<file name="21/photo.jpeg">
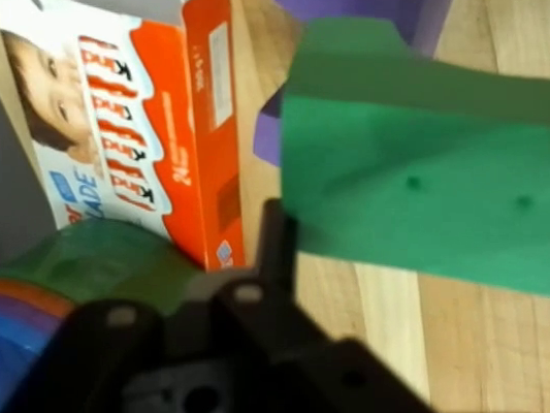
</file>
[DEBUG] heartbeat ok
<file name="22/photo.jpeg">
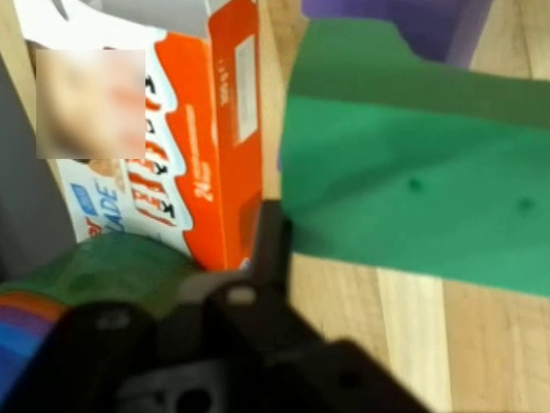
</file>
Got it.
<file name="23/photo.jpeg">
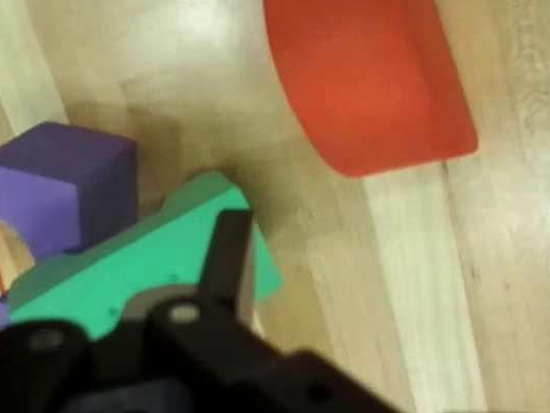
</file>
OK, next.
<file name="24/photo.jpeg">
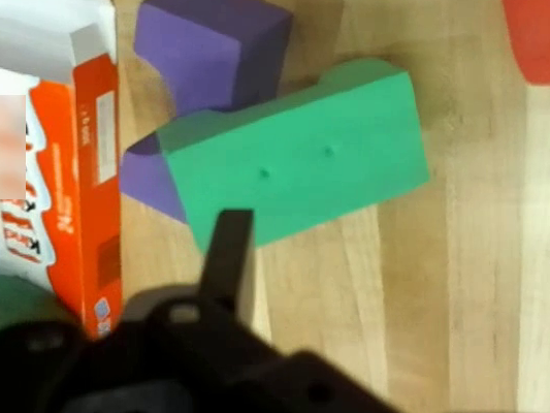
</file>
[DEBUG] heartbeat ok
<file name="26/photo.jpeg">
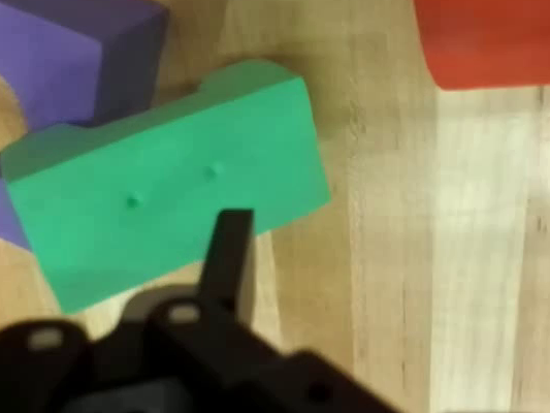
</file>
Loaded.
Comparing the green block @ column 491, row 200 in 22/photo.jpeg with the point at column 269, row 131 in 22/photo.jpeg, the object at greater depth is the point at column 269, row 131 in 22/photo.jpeg.
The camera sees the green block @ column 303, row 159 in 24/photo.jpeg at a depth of two hundred sixteen millimetres.
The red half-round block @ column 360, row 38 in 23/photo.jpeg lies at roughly one hundred eighty-four millimetres from the camera.
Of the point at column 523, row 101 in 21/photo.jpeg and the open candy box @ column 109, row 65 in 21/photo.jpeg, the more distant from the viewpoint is the open candy box @ column 109, row 65 in 21/photo.jpeg.
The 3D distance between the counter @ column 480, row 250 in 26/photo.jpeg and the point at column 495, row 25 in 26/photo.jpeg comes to eighty-six millimetres.
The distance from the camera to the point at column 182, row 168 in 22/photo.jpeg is two hundred sixty-five millimetres.
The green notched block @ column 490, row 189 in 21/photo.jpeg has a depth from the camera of one hundred thirty-four millimetres.
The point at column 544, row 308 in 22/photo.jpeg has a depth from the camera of two hundred fifty-two millimetres.
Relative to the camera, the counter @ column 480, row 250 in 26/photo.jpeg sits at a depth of two hundred twenty-four millimetres.
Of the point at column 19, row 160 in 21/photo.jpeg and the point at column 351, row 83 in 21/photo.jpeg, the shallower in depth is the point at column 351, row 83 in 21/photo.jpeg.
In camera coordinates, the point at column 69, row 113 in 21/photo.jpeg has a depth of two hundred eighty millimetres.
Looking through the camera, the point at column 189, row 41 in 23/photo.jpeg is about two hundred forty-eight millimetres away.
